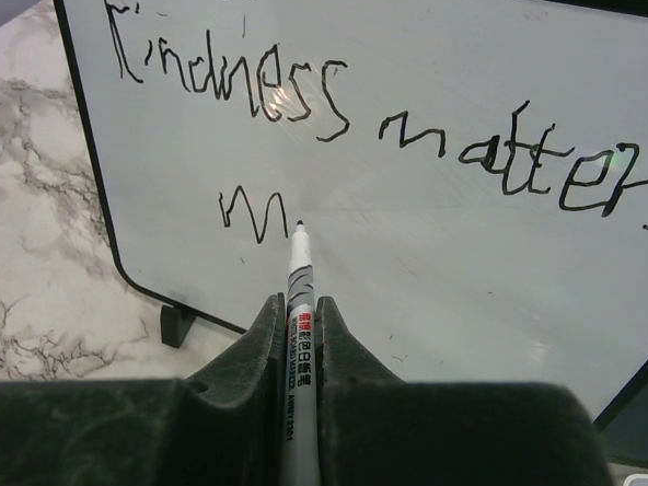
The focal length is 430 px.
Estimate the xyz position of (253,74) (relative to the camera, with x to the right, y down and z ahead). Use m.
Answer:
(-0.029, -0.069, 0.177)

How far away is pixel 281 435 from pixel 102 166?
20.9 cm

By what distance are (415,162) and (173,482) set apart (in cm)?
14.9

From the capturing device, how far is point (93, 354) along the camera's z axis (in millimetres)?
290

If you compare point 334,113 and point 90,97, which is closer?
point 334,113

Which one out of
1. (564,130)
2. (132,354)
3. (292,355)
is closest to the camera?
(292,355)

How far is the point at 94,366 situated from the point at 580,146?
303mm

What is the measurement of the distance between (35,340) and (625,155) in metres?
0.354

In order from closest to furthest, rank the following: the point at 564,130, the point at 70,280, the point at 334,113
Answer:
the point at 564,130
the point at 334,113
the point at 70,280

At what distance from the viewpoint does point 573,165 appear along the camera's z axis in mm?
147

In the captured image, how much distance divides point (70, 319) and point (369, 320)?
22.1 cm

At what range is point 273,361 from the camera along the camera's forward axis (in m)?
0.092

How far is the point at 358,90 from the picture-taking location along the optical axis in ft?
0.536

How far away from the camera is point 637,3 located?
12.1 cm

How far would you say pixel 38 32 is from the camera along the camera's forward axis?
480 mm

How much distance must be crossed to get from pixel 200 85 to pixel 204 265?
0.105 m

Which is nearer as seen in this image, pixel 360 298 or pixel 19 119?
pixel 360 298

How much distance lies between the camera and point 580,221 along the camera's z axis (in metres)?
0.156

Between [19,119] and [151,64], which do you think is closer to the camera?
[151,64]

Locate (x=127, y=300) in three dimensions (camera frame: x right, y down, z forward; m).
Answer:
(-0.143, 0.042, 0.310)

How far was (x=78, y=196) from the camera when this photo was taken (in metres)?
0.360

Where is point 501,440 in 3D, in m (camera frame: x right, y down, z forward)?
(0.013, 0.015, 0.031)

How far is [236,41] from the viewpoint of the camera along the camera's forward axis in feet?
0.564
